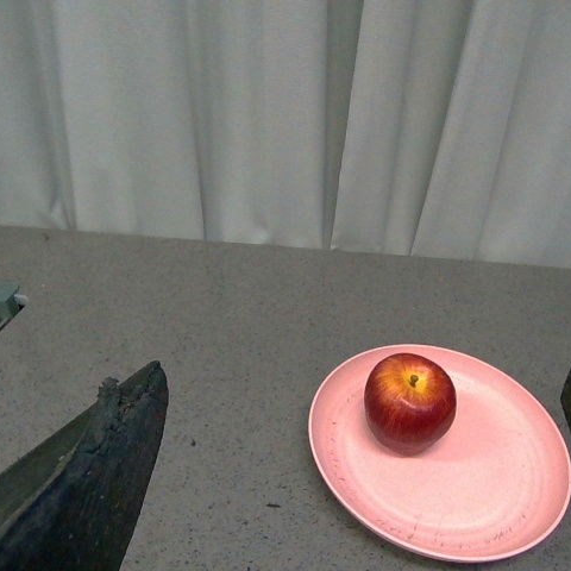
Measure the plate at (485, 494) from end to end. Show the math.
Physical size ≈ 22.2 cm
Edges: (317, 391), (562, 514)
Apparent size = √((562 - 317)² + (514 - 391)²) = 274 px
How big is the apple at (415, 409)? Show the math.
Physical size ≈ 8.0 cm
Edges: (373, 367), (442, 436)
Apparent size = √((442 - 373)² + (436 - 367)²) = 98 px
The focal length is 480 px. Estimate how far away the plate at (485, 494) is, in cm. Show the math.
Depth = focal length × physical size / apparent size = 480 × 22.2 / 274 = 38.9 cm
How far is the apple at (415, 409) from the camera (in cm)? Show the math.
Depth = focal length × physical size / apparent size = 480 × 8.0 / 98 = 39.2 cm
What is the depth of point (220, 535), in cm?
35.8
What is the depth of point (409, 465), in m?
0.41
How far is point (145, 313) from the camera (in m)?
0.58
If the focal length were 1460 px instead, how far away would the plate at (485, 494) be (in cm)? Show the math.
Depth = focal length × physical size / apparent size = 1460 × 22.2 / 274 = 118.3 cm
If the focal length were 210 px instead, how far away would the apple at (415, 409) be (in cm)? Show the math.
Depth = focal length × physical size / apparent size = 210 × 8.0 / 98 = 17.1 cm
